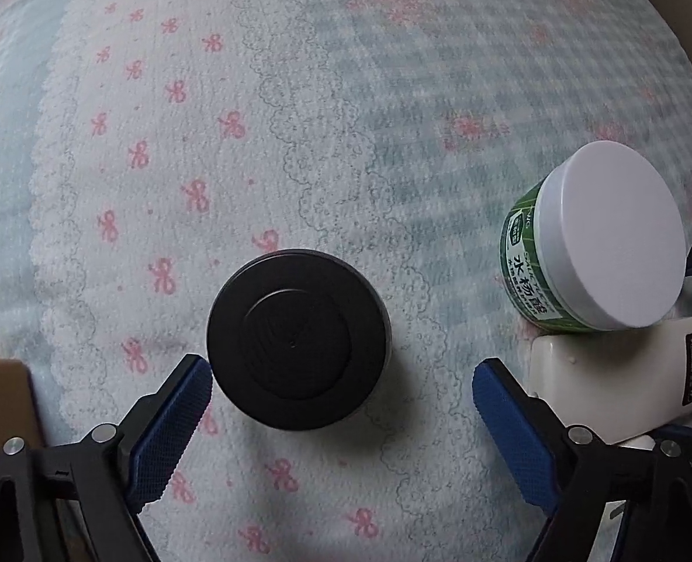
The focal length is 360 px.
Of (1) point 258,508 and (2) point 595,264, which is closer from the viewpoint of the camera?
(2) point 595,264

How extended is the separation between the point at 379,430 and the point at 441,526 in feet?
0.16

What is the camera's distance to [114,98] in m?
0.12

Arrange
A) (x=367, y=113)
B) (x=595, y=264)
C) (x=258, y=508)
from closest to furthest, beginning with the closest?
(x=595, y=264), (x=258, y=508), (x=367, y=113)

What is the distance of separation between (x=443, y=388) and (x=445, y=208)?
6.5cm

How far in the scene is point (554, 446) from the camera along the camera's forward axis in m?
0.06

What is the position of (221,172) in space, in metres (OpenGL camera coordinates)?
(-0.045, 0.040, -0.121)

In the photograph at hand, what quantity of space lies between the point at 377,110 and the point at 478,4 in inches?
4.18

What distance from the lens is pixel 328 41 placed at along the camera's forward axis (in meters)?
0.14

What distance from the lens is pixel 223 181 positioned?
12.0cm

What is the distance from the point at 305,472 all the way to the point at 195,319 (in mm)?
65

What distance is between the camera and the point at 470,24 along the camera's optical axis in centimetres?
14.2

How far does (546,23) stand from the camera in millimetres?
148

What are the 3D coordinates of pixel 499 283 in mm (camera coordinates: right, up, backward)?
(58, -1, -126)

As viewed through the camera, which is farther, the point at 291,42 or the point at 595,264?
the point at 291,42

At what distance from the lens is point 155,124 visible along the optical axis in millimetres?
123

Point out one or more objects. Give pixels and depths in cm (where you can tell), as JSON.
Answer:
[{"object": "black lid", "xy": [297, 339]}, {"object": "patterned bed cover", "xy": [321, 82], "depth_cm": 13.4}, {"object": "remote", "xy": [630, 374], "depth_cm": 11.2}, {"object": "green jar", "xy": [613, 233], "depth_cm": 7.7}]

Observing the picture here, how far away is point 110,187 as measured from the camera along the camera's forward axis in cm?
11.7
